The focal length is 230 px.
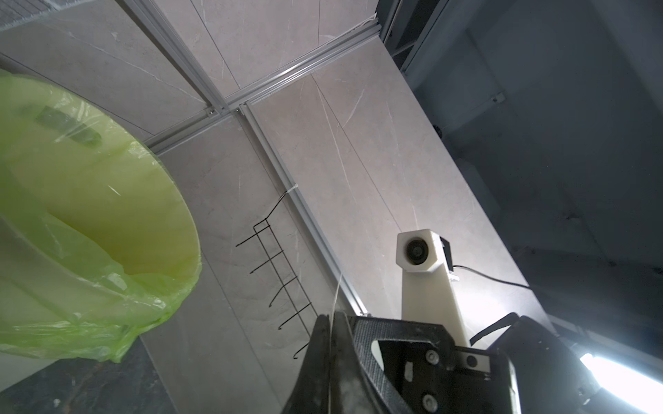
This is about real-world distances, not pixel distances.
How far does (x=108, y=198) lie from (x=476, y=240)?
0.855 m

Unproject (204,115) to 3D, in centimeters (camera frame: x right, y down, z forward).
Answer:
(-34.7, -21.3, 63.9)

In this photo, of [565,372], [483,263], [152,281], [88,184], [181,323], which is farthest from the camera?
[483,263]

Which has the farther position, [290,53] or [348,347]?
[290,53]

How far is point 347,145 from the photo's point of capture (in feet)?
2.280

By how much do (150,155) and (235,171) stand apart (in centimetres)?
28.6

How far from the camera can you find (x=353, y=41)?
27.95 inches

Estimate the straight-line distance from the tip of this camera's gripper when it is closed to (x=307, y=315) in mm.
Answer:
597

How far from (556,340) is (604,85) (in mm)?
2691

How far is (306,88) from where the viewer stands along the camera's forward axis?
705mm

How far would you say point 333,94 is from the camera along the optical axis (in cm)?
70.9

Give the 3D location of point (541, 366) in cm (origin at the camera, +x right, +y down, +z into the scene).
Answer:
(15.5, 11.6, 17.0)

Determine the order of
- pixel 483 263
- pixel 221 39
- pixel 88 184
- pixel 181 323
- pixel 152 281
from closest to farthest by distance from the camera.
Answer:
pixel 152 281
pixel 88 184
pixel 221 39
pixel 181 323
pixel 483 263

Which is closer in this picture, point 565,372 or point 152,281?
point 565,372

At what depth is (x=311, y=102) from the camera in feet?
2.303

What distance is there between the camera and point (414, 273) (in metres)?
0.192

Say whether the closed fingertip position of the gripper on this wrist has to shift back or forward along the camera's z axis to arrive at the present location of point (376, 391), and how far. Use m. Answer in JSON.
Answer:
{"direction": "back", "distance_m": 0.019}

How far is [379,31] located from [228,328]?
3.049 feet

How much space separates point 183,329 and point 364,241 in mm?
531

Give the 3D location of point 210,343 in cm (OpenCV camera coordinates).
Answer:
(-31.8, 35.9, 61.2)

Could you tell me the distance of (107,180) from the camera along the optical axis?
356 millimetres

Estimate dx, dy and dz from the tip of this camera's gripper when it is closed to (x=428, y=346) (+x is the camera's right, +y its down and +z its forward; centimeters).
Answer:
(5.8, 3.2, 4.2)

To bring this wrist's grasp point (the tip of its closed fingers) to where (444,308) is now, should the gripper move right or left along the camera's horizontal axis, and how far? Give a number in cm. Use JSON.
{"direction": "right", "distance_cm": 8.4}

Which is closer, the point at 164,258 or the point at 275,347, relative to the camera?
the point at 164,258

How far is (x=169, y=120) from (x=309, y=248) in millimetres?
481

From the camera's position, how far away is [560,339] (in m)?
0.173

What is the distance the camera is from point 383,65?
2.392 feet
